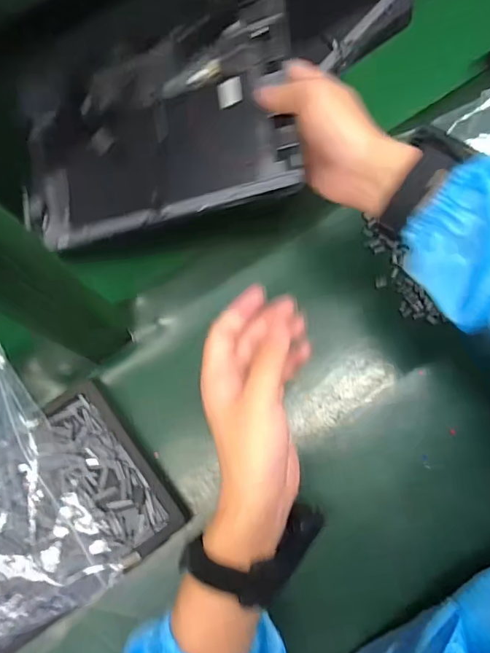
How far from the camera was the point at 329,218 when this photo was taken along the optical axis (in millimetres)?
461

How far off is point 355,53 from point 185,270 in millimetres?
279

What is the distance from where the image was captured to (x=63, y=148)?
0.444 metres

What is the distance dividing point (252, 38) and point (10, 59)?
245mm

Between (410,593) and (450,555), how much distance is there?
4.8 centimetres

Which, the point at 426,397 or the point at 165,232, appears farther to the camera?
the point at 165,232

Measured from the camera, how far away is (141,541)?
1.219ft

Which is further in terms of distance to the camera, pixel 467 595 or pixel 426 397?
pixel 426 397

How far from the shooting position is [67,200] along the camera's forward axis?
17.22 inches

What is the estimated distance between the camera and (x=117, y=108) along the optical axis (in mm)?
427

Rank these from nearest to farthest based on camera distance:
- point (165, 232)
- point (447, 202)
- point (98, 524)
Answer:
point (447, 202) → point (98, 524) → point (165, 232)

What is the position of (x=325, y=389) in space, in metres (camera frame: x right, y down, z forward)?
(0.075, 0.059, 0.409)

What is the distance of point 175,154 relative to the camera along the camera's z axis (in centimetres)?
41.0

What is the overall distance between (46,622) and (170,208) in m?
0.350

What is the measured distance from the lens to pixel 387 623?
0.355 metres

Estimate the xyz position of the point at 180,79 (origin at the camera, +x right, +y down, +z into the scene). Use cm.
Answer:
(-5.2, -20.3, 41.2)

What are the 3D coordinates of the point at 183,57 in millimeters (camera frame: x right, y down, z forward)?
(-49, -220, 412)

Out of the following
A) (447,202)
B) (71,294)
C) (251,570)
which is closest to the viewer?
(251,570)

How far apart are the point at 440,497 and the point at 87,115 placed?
45.8cm

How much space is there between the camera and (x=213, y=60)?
0.403 meters

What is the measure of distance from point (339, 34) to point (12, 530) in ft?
1.822

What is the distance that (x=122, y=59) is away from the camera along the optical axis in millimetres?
433

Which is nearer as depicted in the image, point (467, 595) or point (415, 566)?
point (467, 595)
